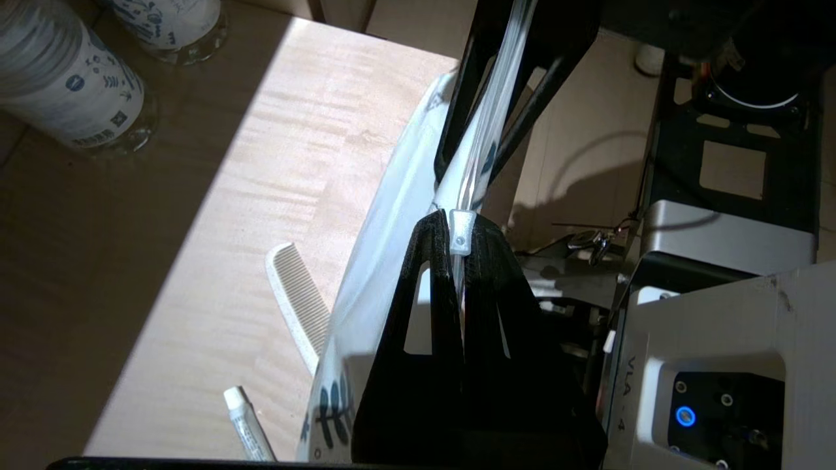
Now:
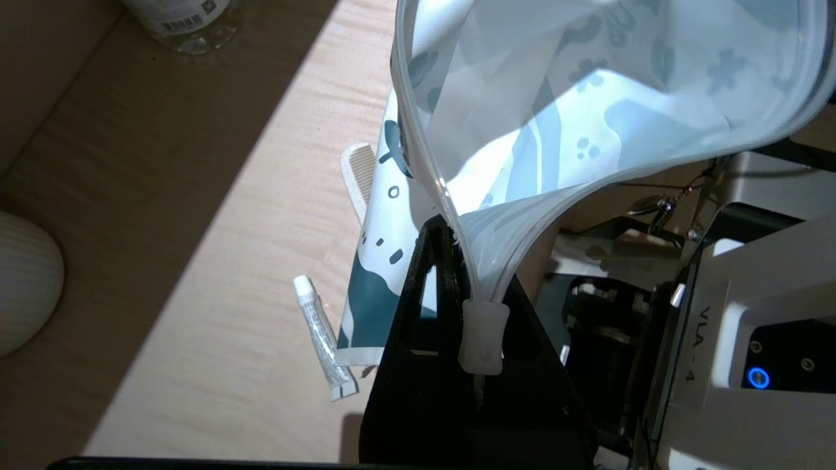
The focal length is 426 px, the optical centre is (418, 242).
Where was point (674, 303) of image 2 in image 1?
[607, 349]
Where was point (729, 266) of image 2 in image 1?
[650, 320]
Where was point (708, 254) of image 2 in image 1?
[633, 301]
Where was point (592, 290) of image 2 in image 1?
[550, 307]
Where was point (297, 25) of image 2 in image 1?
[215, 122]
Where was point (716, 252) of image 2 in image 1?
[639, 300]
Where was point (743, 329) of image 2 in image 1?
[664, 378]
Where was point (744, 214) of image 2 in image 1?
[664, 260]
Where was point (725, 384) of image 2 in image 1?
[648, 437]
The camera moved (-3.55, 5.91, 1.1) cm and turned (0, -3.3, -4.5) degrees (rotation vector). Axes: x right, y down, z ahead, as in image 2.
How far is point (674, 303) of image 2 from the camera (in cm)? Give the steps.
Match in image 1: (607, 349)
Lens distortion: small
Corrected for the turn = (607, 349) rotated by (0, 3.3, 4.5) degrees = (628, 368)
Disparity in y = 368 - 303 = 65 px
Pixels from centre = 368 - 242 = 126 px
Depth = (focal length * move down - pixels from centre * move ahead) / disparity = (426 * 5.91 - 126 * 1.1) / 65 = (2517.66 - 138.6) / 65 = 2379.06 / 65 = 36.6 cm
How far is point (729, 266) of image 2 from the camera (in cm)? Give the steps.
Match in image 1: (650, 320)
Lens distortion: small
Corrected for the turn = (650, 320) rotated by (0, 3.3, 4.5) degrees = (676, 342)
Disparity in y = 342 - 266 = 76 px
Pixels from centre = 342 - 242 = 100 px
Depth = (focal length * move down - pixels from centre * move ahead) / disparity = (426 * 5.91 - 100 * 1.1) / 76 = (2517.66 - 110) / 76 = 2407.66 / 76 = 31.7 cm
